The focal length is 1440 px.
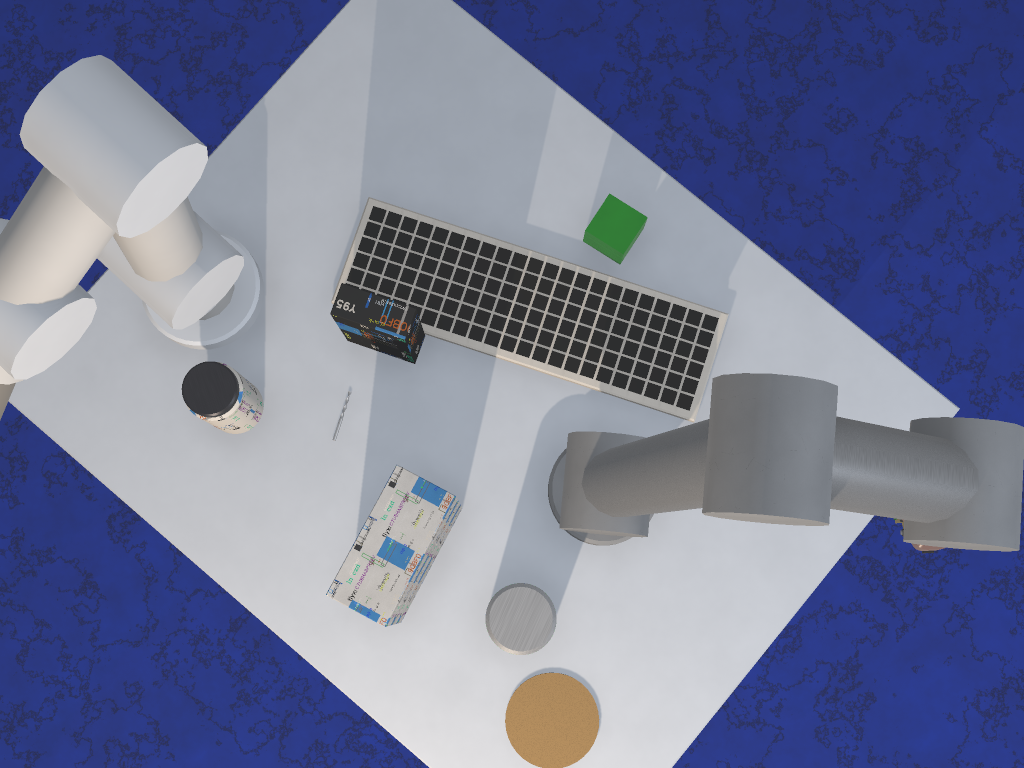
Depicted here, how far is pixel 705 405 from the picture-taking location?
1.634 m

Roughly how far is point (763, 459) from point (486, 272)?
674 mm

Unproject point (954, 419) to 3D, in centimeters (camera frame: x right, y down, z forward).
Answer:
(36.2, 2.9, 117.6)

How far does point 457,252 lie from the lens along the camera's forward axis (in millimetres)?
1642

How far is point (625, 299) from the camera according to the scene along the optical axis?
64.35 inches

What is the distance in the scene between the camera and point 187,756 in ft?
7.901

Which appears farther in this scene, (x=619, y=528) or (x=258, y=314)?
(x=258, y=314)

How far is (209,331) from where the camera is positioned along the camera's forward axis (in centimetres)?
161.0

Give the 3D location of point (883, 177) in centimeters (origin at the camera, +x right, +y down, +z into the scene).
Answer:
(65.9, -36.6, 255.2)

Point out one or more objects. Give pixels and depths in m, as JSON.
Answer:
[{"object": "coaster", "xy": [552, 720], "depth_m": 1.580}, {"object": "keyboard", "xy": [538, 309], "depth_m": 1.636}]

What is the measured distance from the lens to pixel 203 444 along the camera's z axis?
162.7 centimetres

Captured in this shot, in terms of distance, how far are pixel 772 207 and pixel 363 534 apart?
1.370 m

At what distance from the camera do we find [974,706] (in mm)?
2421

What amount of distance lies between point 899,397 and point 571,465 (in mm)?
405

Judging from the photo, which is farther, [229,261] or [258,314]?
[258,314]

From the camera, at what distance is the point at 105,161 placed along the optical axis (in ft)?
3.743

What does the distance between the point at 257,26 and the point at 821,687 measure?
152.4 centimetres

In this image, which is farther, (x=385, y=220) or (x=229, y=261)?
(x=385, y=220)
